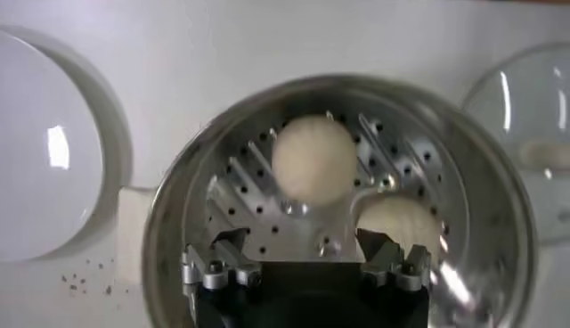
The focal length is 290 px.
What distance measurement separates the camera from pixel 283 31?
39.3cm

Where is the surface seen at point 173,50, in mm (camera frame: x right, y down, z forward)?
(-156, -156, 394)

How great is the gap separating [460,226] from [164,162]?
37.8 centimetres

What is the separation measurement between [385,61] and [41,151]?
1.642 feet

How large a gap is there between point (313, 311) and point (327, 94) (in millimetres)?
179

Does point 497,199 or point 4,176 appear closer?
point 497,199

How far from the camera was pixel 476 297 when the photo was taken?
0.261 meters

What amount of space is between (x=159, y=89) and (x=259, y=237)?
25.7 centimetres

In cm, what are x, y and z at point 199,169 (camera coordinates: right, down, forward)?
(-8.0, 0.4, 26.4)

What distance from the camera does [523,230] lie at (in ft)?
0.733

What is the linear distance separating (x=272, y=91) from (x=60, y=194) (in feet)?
1.301

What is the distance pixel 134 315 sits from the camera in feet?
1.520

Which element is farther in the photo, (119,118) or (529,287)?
(119,118)

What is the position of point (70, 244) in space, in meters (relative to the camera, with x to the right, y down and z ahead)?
(-0.332, 0.121, 0.441)

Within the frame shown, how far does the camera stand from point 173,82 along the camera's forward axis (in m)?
0.401

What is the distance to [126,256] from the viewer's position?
240mm

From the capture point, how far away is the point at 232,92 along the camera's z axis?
405 mm

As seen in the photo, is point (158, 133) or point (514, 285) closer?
point (514, 285)

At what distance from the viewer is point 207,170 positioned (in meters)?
0.271

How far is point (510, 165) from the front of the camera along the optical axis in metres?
0.212

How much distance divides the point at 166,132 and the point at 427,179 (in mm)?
340
